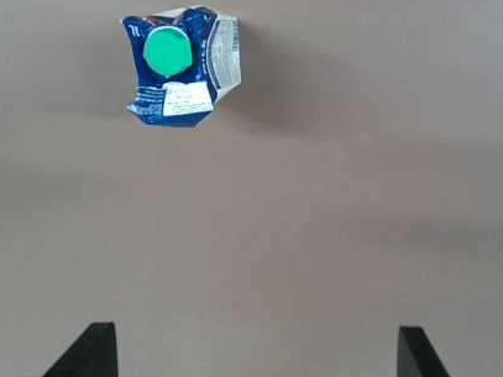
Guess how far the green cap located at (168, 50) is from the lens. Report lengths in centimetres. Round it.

roughly 33 cm

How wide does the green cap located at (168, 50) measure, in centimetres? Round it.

roughly 3 cm

